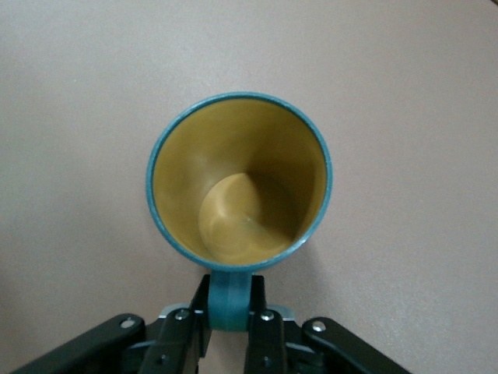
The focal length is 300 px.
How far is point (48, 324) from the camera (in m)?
0.209
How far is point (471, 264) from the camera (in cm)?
20.5
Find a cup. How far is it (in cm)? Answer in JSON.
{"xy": [239, 182], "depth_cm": 21.7}
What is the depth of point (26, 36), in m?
0.296
